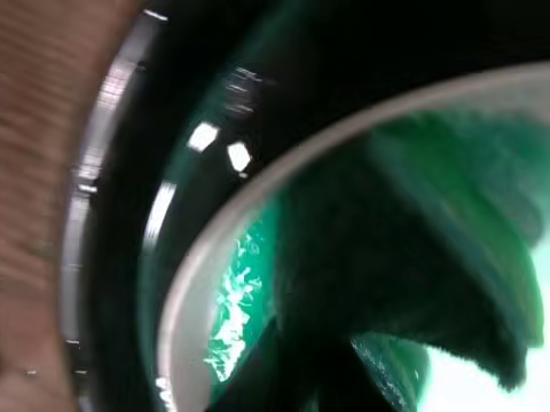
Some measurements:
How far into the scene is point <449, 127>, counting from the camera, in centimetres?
8.8 centimetres.
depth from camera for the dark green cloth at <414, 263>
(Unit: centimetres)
9.2 centimetres.
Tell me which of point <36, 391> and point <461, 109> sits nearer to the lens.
Point <461, 109>.
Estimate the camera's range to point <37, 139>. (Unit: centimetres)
10.9 centimetres.
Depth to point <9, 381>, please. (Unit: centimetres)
16.7 centimetres.
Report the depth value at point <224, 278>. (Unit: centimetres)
11.2 centimetres.
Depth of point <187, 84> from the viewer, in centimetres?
9.6 centimetres.
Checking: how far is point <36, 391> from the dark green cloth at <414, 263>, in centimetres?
17.2 centimetres.
